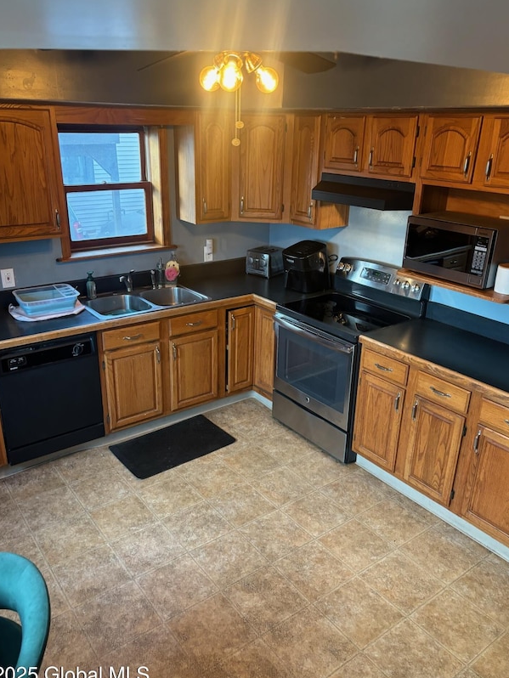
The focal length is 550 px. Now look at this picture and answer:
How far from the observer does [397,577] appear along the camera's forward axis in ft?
8.62

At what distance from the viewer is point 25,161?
117 inches

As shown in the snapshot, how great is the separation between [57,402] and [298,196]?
2.05 metres

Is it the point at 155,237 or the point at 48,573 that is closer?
the point at 48,573

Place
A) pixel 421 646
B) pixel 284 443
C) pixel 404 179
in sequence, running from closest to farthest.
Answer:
pixel 421 646, pixel 404 179, pixel 284 443

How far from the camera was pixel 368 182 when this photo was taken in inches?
131

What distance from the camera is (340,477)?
3.34m

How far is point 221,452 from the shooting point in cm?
356

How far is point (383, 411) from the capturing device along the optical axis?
313 centimetres

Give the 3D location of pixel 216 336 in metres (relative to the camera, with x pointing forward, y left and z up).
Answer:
(3.80, 0.26, 0.02)

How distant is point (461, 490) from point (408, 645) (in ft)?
2.72

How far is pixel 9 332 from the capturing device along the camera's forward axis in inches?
119

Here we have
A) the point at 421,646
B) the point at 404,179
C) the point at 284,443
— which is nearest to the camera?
the point at 421,646

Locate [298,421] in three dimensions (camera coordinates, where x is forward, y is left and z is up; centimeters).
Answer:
(371, -30, -56)

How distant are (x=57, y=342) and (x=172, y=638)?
1.68m

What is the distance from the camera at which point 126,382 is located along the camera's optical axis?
3482mm

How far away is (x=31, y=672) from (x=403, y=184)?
9.21 feet

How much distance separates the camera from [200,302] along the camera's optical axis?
3.67 meters

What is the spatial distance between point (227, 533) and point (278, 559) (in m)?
0.31

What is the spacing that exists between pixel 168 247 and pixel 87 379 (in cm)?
116

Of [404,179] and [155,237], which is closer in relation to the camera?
[404,179]

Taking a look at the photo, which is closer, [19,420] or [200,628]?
[200,628]

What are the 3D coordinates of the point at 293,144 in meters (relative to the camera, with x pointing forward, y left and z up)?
(3.68, -0.26, 1.29)
